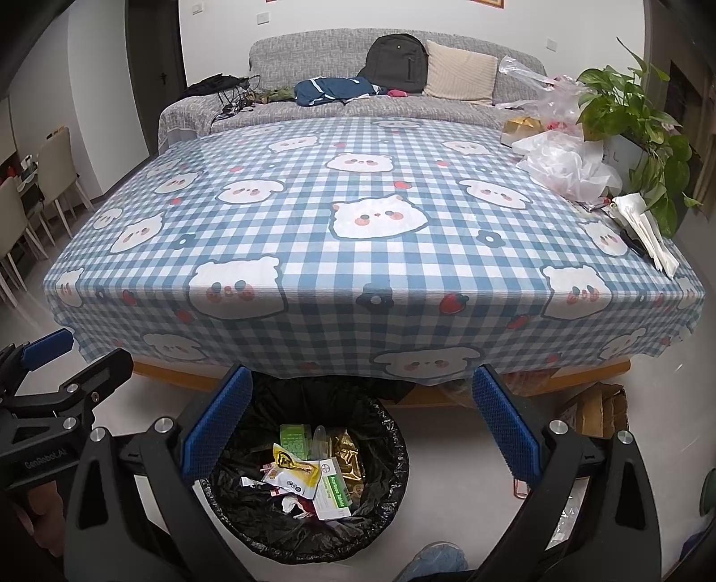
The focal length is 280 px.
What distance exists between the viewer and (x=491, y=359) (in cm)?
30.3

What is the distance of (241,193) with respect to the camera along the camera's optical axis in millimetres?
338

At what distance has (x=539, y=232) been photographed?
0.28 metres

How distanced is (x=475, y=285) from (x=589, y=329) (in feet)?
0.64

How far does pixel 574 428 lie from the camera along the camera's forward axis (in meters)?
0.43

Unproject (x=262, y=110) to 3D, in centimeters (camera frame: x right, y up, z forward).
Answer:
(-46.6, 82.4, 100.0)

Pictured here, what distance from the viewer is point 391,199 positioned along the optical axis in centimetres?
31.4

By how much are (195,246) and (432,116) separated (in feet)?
3.47

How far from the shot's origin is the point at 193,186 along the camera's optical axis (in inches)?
14.71

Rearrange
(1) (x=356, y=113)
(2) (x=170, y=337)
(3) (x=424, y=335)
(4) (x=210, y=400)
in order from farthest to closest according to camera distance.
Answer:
(1) (x=356, y=113)
(2) (x=170, y=337)
(3) (x=424, y=335)
(4) (x=210, y=400)

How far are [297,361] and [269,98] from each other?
1.48 m

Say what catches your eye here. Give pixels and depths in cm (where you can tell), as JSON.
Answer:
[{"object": "potted plant", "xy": [635, 112]}, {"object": "cardboard box", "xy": [594, 410]}, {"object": "black-lined trash bin", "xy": [384, 506], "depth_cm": 25.8}, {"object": "gold box", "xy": [521, 125], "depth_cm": 45.3}]

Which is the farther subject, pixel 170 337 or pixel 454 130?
pixel 454 130

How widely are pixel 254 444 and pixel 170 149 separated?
0.83 m

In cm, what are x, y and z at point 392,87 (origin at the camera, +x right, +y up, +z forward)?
(14.6, 109.1, 117.9)

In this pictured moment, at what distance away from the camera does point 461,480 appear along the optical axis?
0.47 m

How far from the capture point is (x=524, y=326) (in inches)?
9.70

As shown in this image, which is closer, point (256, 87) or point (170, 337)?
point (170, 337)
